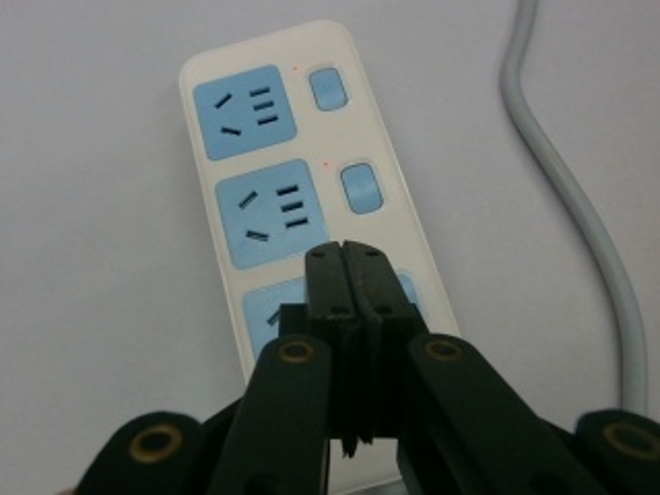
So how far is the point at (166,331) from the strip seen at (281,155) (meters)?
0.083 m

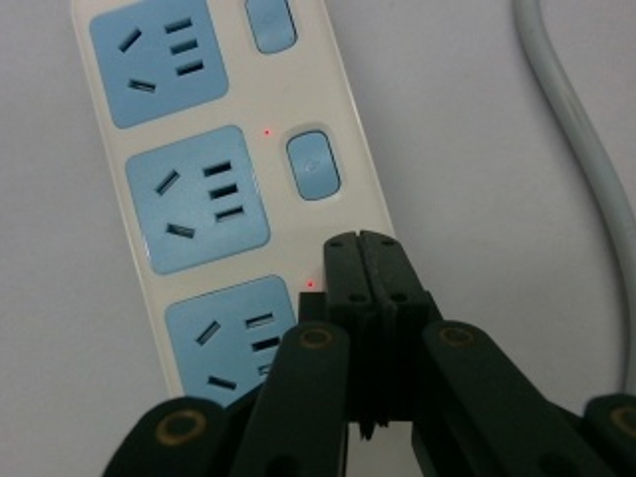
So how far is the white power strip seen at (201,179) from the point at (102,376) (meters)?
0.082 m

